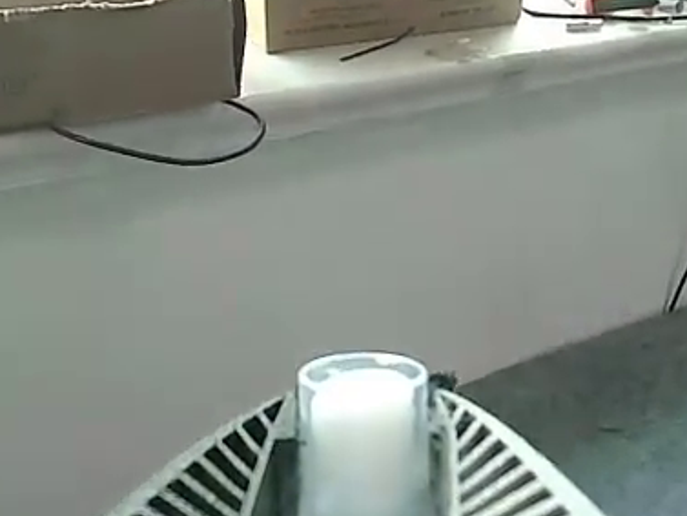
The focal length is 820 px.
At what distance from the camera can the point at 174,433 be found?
51.8 centimetres

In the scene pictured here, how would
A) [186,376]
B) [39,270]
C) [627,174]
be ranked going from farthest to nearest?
[627,174] > [186,376] > [39,270]

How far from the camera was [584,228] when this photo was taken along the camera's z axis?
628 millimetres

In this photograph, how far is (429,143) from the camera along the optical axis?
51.9 cm

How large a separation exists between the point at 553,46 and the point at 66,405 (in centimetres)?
36.4

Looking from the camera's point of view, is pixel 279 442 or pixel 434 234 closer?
pixel 279 442

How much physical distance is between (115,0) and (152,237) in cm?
13.1

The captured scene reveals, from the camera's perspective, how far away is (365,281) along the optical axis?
54.3cm

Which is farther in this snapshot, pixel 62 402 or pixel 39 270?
pixel 62 402

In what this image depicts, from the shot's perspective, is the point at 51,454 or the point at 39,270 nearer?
the point at 39,270

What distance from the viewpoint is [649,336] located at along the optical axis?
692 millimetres

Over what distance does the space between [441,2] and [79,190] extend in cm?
25.2

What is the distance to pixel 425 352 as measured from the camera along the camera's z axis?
1.965ft

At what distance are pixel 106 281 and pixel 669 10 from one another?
418 millimetres

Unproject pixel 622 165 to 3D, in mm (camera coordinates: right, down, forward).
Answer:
(207, -69, 617)

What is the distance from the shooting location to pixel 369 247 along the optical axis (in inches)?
20.93

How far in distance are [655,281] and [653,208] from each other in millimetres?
75

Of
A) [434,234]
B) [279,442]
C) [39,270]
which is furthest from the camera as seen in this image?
[434,234]

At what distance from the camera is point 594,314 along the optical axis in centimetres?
67.9

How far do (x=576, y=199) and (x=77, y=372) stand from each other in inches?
14.55

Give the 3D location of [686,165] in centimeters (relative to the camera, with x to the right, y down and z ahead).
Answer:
(26.9, -7.3, 65.3)

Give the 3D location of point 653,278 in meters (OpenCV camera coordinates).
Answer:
(0.261, 0.017, 0.696)

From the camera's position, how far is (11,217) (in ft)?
1.358
